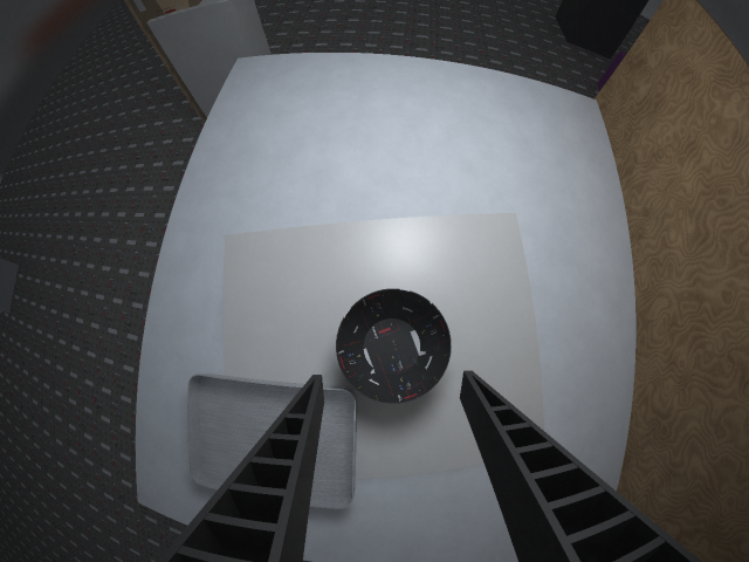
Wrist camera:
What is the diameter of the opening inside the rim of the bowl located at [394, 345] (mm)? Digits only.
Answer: 160
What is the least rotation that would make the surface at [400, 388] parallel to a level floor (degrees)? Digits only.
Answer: 58
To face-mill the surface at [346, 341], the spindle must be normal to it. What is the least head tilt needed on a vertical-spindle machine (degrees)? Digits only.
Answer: 63
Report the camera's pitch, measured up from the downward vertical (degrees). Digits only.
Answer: 13
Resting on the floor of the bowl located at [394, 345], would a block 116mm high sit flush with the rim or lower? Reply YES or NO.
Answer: NO.
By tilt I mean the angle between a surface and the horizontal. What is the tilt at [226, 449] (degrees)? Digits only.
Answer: 0
